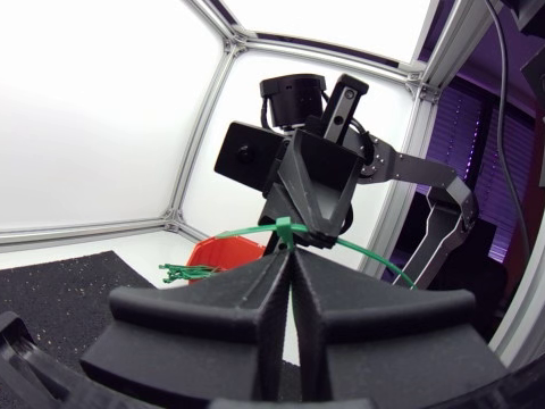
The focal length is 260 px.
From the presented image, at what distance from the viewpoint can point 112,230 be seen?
2.202ft

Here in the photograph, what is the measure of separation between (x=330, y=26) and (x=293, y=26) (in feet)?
0.427

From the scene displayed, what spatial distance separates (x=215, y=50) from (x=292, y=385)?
102.7 centimetres

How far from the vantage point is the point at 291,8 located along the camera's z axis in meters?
0.568

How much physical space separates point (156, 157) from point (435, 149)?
2.443m

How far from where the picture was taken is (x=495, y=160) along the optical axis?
6.009 ft

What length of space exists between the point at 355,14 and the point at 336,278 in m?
0.690

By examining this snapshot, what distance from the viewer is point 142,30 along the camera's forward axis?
0.514 metres

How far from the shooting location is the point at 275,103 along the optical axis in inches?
9.63

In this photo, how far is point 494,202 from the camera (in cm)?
185.9

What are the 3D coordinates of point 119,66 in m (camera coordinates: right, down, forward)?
(-0.409, -0.347, 0.515)

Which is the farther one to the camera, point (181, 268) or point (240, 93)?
point (240, 93)

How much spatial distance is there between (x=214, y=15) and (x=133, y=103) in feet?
1.275

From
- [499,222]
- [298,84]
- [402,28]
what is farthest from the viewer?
[499,222]

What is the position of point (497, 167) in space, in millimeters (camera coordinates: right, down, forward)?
(2246, -323, 1826)

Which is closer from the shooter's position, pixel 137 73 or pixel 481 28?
pixel 481 28

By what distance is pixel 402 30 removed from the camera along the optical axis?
478mm

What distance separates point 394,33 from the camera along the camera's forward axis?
0.507 m

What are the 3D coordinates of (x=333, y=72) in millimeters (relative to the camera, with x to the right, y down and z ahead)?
(200, -444, 767)

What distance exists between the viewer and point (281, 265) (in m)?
0.082

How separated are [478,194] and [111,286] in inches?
109.48

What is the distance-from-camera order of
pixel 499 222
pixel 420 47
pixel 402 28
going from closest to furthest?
pixel 402 28
pixel 420 47
pixel 499 222

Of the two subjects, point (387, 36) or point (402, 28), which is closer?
point (402, 28)
